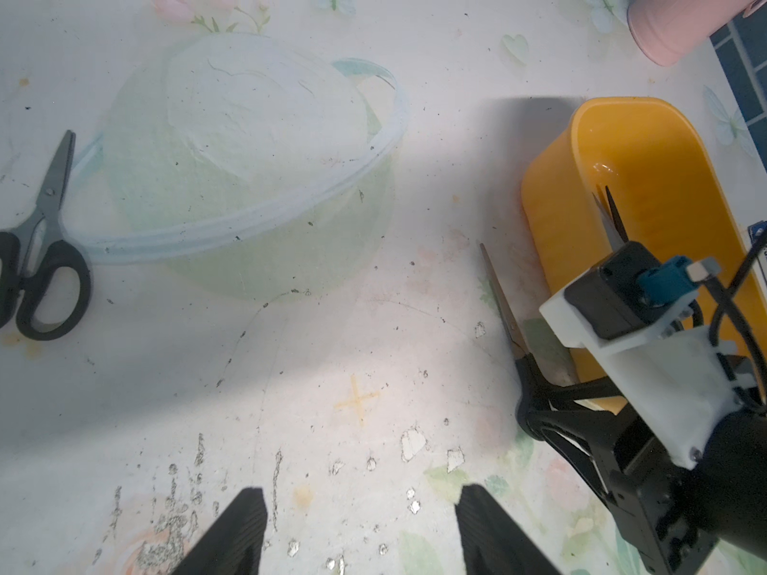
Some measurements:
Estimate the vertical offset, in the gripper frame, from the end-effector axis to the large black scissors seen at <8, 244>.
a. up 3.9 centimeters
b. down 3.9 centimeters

a

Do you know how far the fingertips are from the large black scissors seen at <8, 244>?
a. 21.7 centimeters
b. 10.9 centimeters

a

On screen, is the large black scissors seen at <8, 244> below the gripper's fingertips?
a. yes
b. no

b

